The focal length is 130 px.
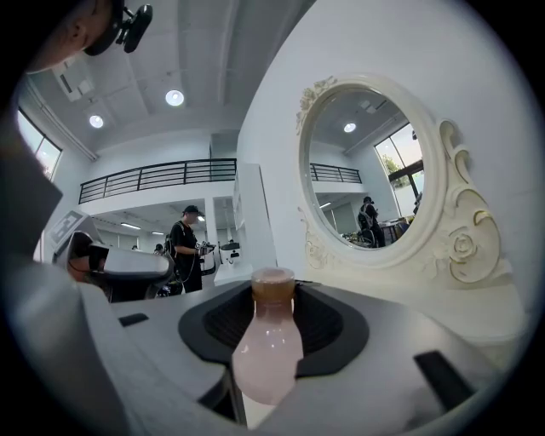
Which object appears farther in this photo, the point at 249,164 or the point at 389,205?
the point at 249,164

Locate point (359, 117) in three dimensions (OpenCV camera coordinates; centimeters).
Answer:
(26.4, -31.0, 29.4)

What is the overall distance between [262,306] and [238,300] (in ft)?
0.084

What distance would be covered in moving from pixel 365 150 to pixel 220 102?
514.5 cm

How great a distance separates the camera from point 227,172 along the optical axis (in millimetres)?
3597

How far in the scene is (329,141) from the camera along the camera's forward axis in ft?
1.448

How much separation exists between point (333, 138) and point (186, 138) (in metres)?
4.910

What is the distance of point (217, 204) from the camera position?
357.8cm

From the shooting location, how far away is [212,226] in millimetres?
2984

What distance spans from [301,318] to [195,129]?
5.223 metres

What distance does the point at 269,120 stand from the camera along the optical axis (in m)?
0.937

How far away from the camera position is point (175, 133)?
10.644 feet

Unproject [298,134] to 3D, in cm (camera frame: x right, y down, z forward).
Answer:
(11.3, -38.4, 53.6)

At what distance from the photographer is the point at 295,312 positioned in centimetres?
9.5

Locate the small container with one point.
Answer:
(266,348)

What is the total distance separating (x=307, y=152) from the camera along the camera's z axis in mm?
555

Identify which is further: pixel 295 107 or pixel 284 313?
pixel 295 107

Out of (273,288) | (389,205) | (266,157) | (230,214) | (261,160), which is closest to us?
(273,288)
